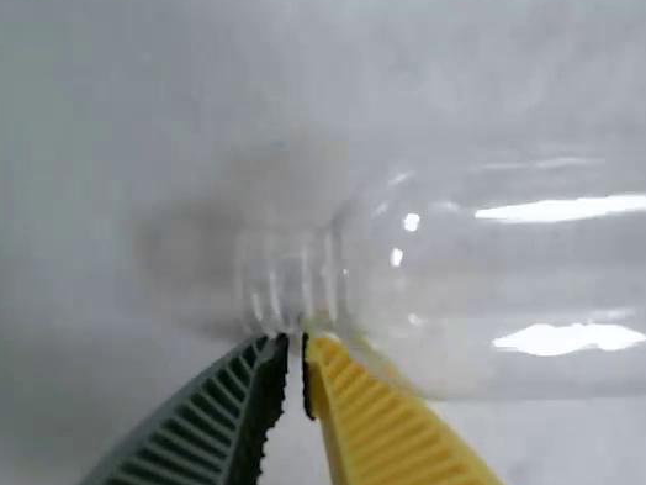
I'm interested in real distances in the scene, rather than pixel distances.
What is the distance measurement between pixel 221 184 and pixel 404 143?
0.04m

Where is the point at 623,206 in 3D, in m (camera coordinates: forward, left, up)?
(0.124, -0.067, 0.008)

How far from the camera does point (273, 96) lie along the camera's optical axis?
4.66 inches

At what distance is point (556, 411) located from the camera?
0.14m

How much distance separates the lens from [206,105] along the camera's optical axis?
4.70 inches

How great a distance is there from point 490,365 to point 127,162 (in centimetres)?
9.7

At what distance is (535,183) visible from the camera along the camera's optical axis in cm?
12.4

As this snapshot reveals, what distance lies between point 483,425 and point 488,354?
20mm

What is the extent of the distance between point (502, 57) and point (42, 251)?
110mm

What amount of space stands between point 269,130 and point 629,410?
11.1cm

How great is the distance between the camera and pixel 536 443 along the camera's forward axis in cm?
14.2

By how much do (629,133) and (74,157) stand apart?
12.0cm

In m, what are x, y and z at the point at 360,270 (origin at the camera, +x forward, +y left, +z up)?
(0.128, -0.009, -0.007)

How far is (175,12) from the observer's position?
116 mm

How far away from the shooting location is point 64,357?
0.14 m

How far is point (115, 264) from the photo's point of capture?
0.13 meters

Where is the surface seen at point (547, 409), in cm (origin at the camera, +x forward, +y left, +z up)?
(13.9, -5.7, -4.2)

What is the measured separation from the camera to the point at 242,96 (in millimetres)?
119
